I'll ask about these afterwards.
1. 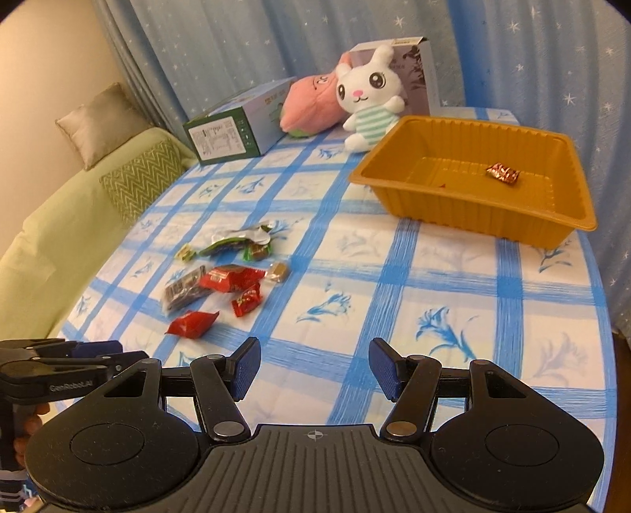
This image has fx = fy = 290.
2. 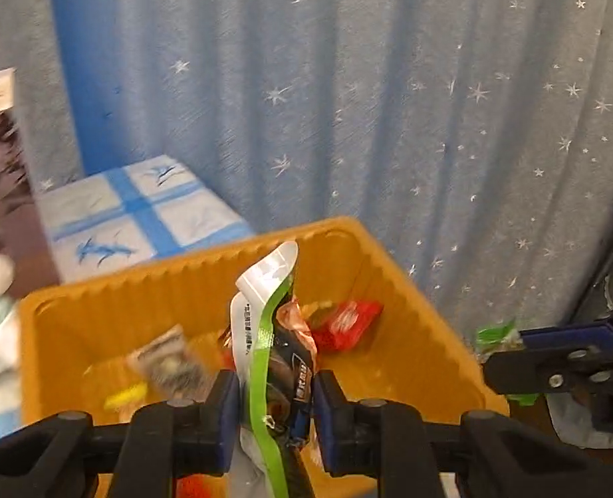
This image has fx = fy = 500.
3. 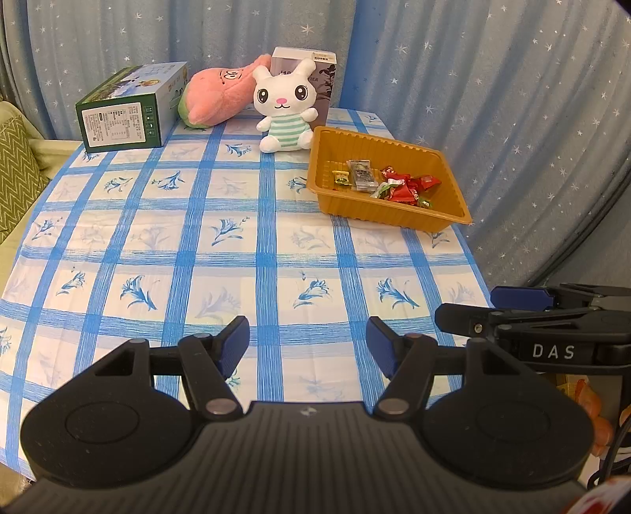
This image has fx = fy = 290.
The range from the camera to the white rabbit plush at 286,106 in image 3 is 51 cm.
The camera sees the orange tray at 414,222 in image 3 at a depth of 46 cm.
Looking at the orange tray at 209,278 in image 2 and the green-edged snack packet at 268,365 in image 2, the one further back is the orange tray.
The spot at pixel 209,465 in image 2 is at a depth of 9 cm.
